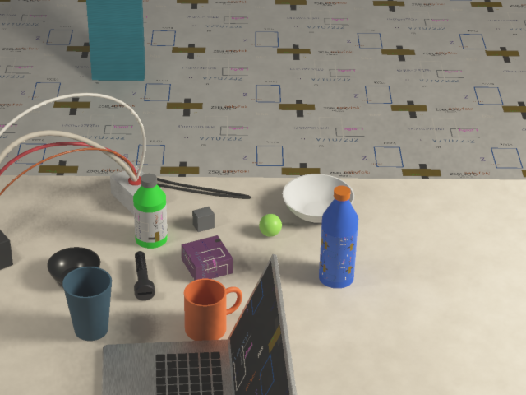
Q1. How far does the bottle located at 339,241 lie from the point of view of this shot in m?
A1. 2.29 metres.

Q2. Estimate depth: the block located at 203,219. Report lengths in m.
A2. 2.47 metres.

Q3. I want to know how far point 308,35 is from the bowl located at 71,262. Report lengths in m.
A3. 2.36 metres.

Q4. Guess how far point 308,35 is from the lens. Report lengths in m.
A4. 4.58 metres.

Q5. What's the distance to the bowl located at 71,262 from the camera position in m?
A5. 2.39 metres.

